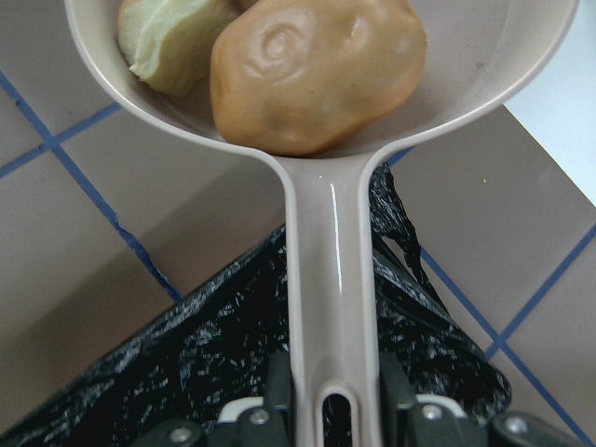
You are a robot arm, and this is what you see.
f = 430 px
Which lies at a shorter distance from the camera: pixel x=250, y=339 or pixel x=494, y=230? pixel x=250, y=339
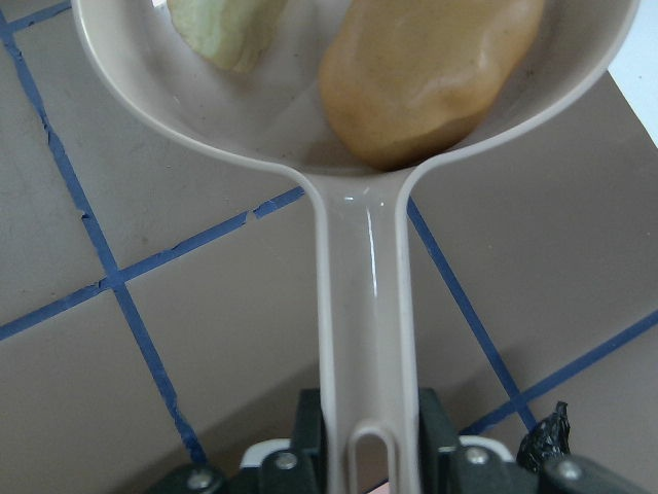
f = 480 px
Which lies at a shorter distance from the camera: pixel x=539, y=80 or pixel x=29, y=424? pixel x=539, y=80
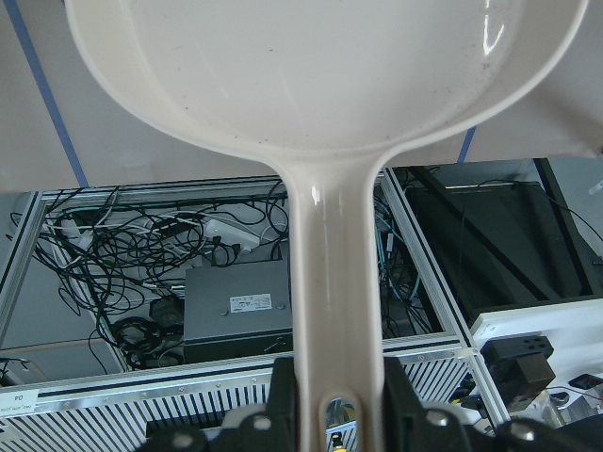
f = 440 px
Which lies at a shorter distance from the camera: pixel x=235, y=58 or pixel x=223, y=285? pixel x=235, y=58
